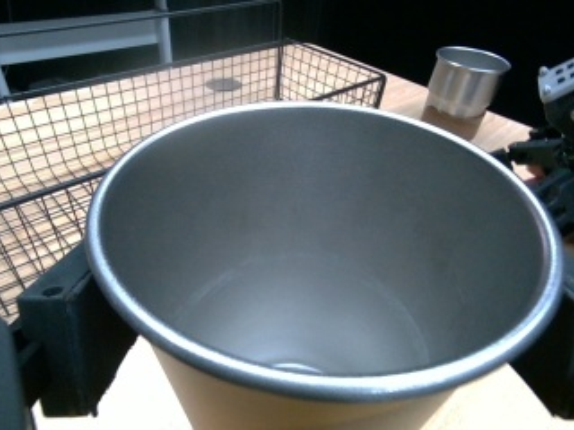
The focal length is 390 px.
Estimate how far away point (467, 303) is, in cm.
8.0
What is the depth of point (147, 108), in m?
0.46
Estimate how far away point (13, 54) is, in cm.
151.0
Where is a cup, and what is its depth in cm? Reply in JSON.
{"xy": [316, 269], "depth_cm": 12.9}
